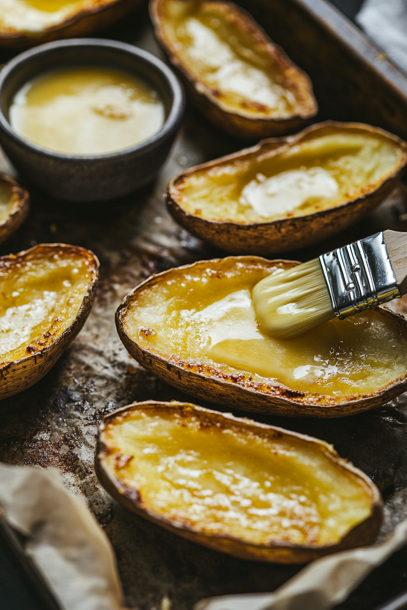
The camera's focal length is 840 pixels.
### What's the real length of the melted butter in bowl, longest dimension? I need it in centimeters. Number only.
7.9

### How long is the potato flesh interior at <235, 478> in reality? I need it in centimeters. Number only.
10.3

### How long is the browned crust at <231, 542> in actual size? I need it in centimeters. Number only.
10.6

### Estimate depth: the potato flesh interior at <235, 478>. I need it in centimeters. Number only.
32.6

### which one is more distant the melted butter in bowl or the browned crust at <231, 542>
melted butter in bowl

